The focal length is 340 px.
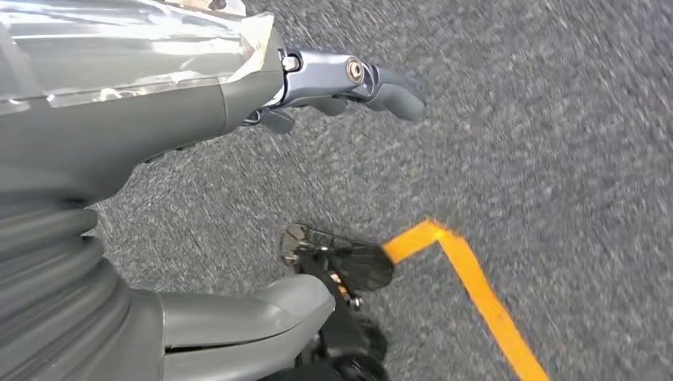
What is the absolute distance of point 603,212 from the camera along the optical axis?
1.113 ft

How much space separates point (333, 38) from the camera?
1.255 feet

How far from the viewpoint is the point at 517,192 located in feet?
1.177

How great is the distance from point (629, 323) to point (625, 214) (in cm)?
11.8

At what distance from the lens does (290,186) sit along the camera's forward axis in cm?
43.2

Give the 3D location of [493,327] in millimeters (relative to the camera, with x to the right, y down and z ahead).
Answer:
(179, 155, 394)

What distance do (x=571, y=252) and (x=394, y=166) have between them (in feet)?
0.671

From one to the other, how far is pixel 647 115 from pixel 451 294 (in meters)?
0.261

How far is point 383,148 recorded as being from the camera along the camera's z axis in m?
0.394

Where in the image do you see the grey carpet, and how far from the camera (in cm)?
[555, 119], 33.9 cm

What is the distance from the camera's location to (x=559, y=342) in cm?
37.5

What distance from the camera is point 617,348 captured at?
36.2 centimetres

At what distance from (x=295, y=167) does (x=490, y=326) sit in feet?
0.979

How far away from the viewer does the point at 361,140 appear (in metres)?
0.400

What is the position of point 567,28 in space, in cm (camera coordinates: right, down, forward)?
(21.9, -15.9, 32.4)
